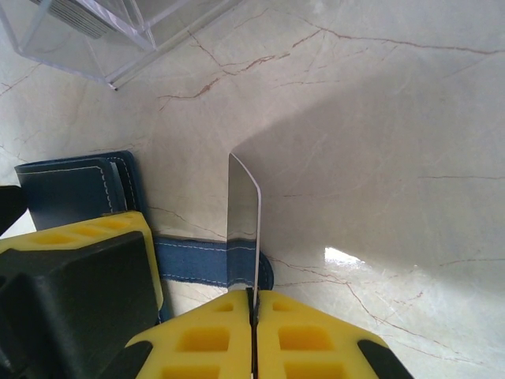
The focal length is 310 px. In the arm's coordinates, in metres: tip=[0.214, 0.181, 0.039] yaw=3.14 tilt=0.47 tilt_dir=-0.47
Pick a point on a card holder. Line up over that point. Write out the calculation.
Card holder: pixel (75, 189)
Going straight down, the gripper lands at: (288, 260)
Gap right in the image ~ -0.097 m
Gap up in the image ~ 0.024 m
Image right, in the arm's axes = (cos(yaw), sin(yaw)) = (cos(3.14), sin(3.14)) = (-1.000, 0.002)
Image up, in the arm's axes = (-sin(yaw), cos(yaw)) = (-0.002, -1.000)
Move = gap right * image right + gap up * image up = -0.097 * (-1.000, 0.002) + 0.024 * (-0.002, -1.000) = (0.097, -0.024) m
Goal = tip + move = (0.214, 0.181) + (0.097, -0.024) = (0.311, 0.157) m
Length of the move = sqrt(0.097**2 + (-0.024)**2) = 0.100 m
Lined up already (within 0.02 m)? 0.100 >= 0.02, so no
